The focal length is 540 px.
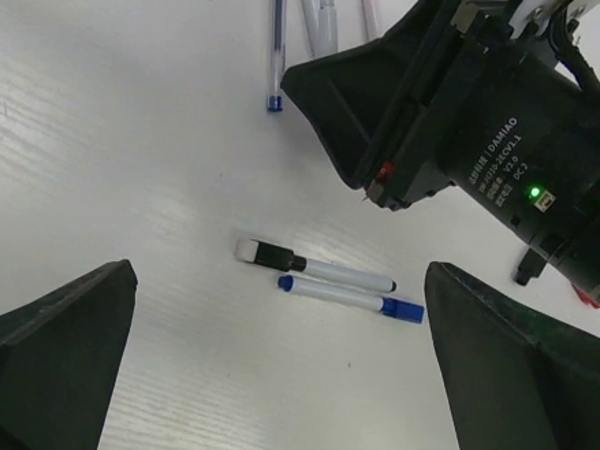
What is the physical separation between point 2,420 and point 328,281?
0.807ft

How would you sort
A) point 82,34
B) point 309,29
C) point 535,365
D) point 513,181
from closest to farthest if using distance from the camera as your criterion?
point 535,365 → point 513,181 → point 82,34 → point 309,29

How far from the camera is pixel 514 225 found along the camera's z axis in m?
0.195

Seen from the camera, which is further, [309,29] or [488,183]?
[309,29]

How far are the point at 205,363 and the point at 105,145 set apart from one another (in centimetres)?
12.3

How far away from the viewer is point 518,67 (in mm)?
186

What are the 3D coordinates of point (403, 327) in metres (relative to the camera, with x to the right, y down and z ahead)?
(0.068, 0.067, 0.354)

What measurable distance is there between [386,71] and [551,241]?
0.307 feet

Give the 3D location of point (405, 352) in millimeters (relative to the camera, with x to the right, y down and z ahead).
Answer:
(70, 84, 355)

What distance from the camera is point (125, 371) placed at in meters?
0.264

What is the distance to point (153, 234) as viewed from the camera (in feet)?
0.877

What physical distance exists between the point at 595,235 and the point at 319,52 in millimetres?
188

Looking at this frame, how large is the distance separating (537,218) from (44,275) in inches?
8.23

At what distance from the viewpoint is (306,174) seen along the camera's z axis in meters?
0.311

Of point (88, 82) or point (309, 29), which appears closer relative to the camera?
point (88, 82)

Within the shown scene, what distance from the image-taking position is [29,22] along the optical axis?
0.769ft

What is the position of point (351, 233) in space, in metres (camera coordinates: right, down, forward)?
(0.032, 0.005, 0.329)

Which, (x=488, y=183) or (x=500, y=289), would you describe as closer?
(x=488, y=183)

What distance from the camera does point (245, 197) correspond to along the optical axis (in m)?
0.292

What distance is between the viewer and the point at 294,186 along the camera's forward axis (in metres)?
0.307

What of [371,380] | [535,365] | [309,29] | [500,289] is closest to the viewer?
[535,365]

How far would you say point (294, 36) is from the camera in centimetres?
30.2

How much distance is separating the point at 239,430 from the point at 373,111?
0.187 m
